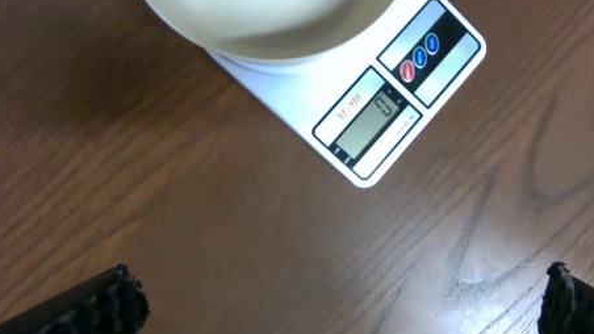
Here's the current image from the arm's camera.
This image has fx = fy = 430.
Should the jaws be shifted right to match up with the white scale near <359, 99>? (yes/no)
yes
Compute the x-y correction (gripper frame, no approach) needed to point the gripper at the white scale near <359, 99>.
right: 1.1 cm / down: 3.5 cm
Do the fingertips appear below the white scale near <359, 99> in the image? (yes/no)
yes
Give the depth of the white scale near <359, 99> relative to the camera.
31.6 cm
